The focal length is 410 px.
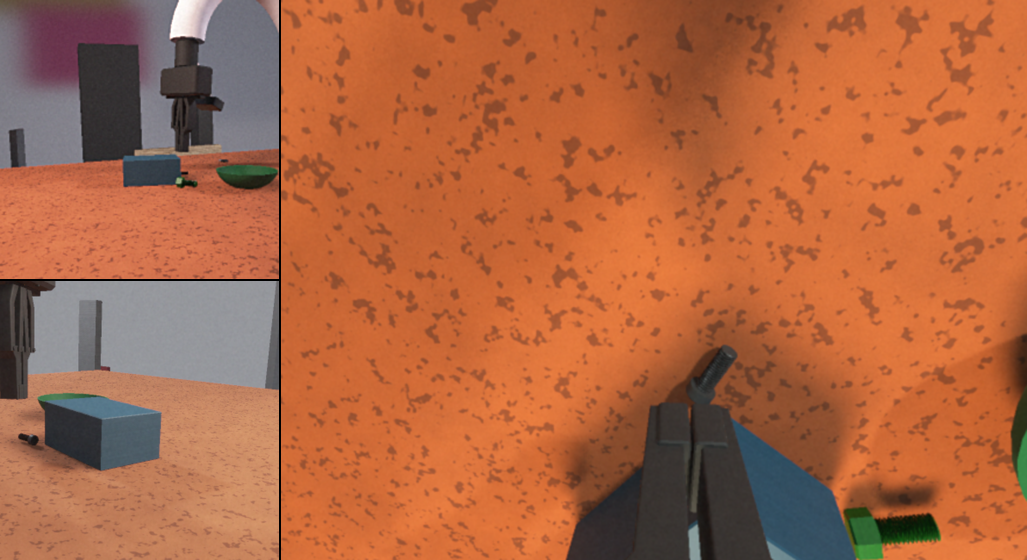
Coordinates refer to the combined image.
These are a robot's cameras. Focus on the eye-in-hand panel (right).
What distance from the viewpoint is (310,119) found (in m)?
0.153

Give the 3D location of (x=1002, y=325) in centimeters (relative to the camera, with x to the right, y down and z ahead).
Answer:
(13.5, 1.7, 15.9)

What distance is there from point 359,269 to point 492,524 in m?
0.161

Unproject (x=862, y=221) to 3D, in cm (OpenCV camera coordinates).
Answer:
(7.6, -2.1, 14.8)

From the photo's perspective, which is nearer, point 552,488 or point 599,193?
point 599,193

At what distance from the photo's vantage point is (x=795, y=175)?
144 mm

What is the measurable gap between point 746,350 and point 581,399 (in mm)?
80

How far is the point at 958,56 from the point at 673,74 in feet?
0.288

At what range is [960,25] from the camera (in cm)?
12.3

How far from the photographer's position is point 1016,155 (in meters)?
0.135

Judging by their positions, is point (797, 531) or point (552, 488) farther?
point (552, 488)

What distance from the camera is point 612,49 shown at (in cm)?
13.4

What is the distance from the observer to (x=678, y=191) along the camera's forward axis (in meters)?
0.150

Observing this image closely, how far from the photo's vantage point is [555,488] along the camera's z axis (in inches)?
8.61

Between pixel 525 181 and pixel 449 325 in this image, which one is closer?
pixel 525 181

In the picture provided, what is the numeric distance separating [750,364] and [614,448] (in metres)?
0.082

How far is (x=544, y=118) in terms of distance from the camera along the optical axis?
0.475 feet
